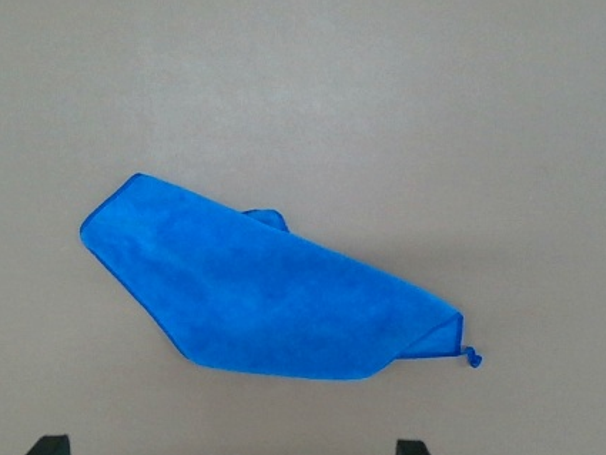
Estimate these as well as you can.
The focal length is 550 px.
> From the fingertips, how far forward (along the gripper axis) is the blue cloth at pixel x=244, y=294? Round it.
The blue cloth at pixel x=244, y=294: 0.37 metres.
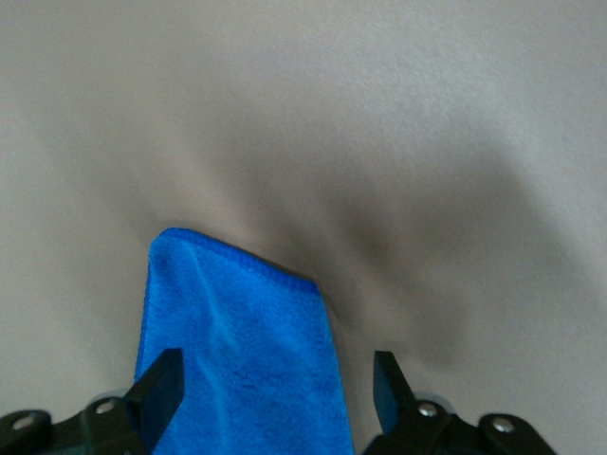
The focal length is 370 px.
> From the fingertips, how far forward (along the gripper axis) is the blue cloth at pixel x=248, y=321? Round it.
The blue cloth at pixel x=248, y=321: 0.01 metres.
